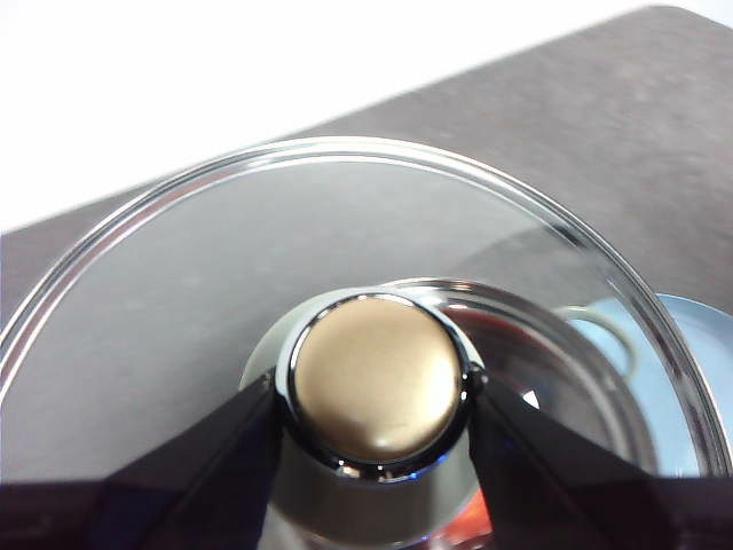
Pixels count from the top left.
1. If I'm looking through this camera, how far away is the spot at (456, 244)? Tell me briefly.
Roughly 58.9 cm from the viewpoint.
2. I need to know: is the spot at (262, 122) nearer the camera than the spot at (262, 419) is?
Nope.
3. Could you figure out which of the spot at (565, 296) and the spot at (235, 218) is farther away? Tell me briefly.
The more distant is the spot at (235, 218).
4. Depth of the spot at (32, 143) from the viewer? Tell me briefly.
Estimated at 58.9 cm.
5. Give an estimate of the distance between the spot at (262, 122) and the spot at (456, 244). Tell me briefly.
My estimate is 32.5 cm.
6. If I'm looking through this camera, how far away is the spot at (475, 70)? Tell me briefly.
It's about 86.0 cm away.
